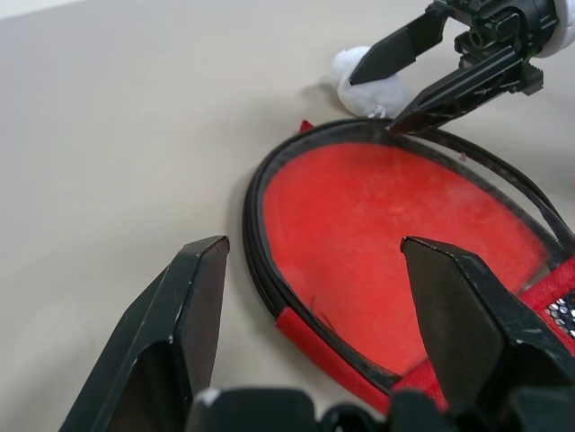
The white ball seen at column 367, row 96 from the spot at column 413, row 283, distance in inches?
8.2 inches.
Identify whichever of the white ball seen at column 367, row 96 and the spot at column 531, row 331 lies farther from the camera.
The white ball seen at column 367, row 96.
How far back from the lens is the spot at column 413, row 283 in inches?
3.9 inches.
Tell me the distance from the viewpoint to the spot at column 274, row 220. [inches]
7.8 inches.
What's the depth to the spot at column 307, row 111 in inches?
11.7 inches.
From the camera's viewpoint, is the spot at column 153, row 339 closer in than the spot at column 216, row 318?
Yes.
